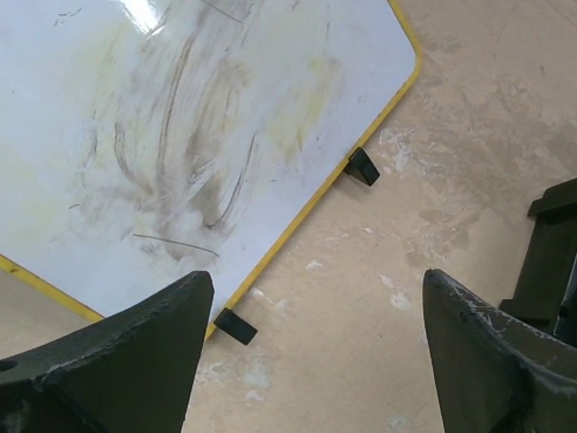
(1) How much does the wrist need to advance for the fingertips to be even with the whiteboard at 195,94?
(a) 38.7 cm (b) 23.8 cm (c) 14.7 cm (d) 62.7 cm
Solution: (c)
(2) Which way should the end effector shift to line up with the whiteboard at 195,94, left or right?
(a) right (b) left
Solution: (b)
